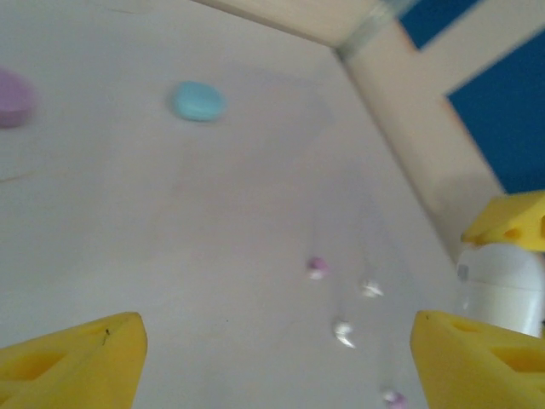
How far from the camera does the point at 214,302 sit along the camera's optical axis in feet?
0.992

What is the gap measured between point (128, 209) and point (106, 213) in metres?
0.019

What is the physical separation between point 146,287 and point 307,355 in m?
0.177

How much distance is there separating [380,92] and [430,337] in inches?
30.98

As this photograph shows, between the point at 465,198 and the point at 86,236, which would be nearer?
the point at 86,236

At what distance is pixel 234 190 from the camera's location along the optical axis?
38.0 cm

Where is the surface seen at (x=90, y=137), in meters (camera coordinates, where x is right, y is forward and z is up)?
(-0.164, 0.300, 0.060)

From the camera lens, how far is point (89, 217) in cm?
26.8

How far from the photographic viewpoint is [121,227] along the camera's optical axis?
0.921 feet

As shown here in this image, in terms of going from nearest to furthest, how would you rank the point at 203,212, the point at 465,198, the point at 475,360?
the point at 475,360 → the point at 203,212 → the point at 465,198

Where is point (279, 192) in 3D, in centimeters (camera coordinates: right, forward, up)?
(0.9, 42.5, 1.4)

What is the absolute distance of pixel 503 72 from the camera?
2.016 ft

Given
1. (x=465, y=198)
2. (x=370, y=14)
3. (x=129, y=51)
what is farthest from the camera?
(x=370, y=14)

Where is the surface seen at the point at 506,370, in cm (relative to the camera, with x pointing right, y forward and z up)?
(4.4, 6.2, -3.1)

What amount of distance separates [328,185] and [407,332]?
23.4cm

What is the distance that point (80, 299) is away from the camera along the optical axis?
23.9 cm

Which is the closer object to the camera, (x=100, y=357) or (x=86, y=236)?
(x=100, y=357)

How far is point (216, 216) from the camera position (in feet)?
1.139

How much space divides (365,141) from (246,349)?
0.478 m

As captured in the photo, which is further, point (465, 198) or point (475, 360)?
point (465, 198)

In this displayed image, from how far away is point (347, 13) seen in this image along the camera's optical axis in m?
0.715

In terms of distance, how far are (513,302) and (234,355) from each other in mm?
235

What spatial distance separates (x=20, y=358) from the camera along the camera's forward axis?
0.066 metres
